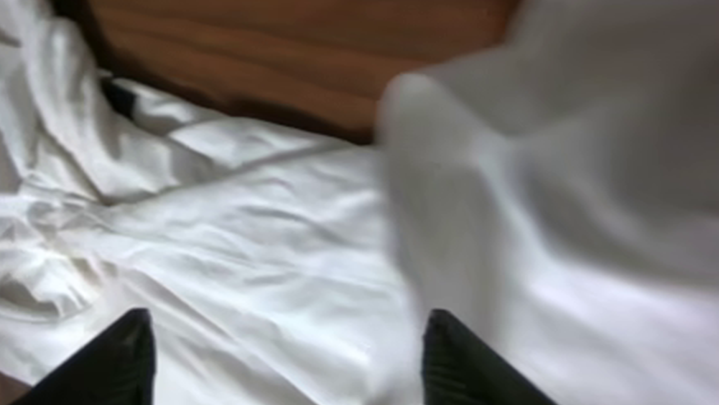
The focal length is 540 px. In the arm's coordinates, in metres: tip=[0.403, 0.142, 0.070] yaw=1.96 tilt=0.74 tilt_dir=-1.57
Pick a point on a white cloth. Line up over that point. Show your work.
White cloth: at (186, 211)
Where the gripper would land: (459, 249)
Gap right in the picture ≈ -0.101 m
Gap up in the picture ≈ -0.005 m (measured in the arm's xy plane; from this camera angle, the point appears above the landing spot)
Picture right, in the arm's axes = (cos(yaw), sin(yaw)) = (cos(1.96), sin(1.96)) = (-0.379, 0.925)
Picture up, in the arm's axes = (-sin(yaw), cos(yaw)) = (-0.925, -0.379)
Move = gap right * picture right + gap up * picture up = -0.101 * (-0.379, 0.925) + (-0.005) * (-0.925, -0.379) = (0.043, -0.092) m
New position = tip + move = (0.403, 0.142) + (0.043, -0.092) = (0.446, 0.050) m
Length of the move = sqrt(0.043^2 + (-0.092)^2) = 0.102 m
Lined up to begin with (within 0.02 m)? 0.102 >= 0.02, so no
